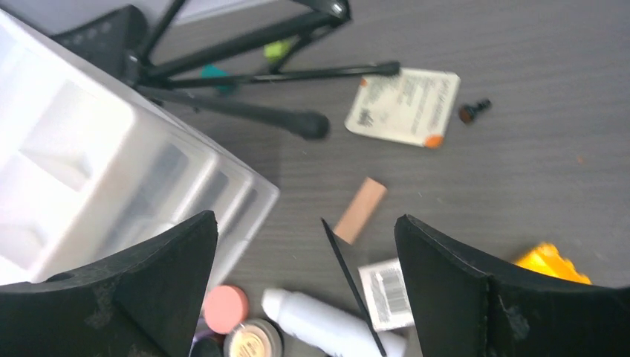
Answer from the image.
Along the viewing direction, how far away is the organizer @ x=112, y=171?
=> That's 8.6in.
The white bottle: how far in front of the fingers, along the direction the hand points?
=> About 0.6in, forward only.
Compute the lateral displacement of the white bottle from the center of the fingertips.
=> Something like 0.3in to the right.
Quick one: lateral offset from the jaws to the organizer?
=> It comes to 5.2in to the left.
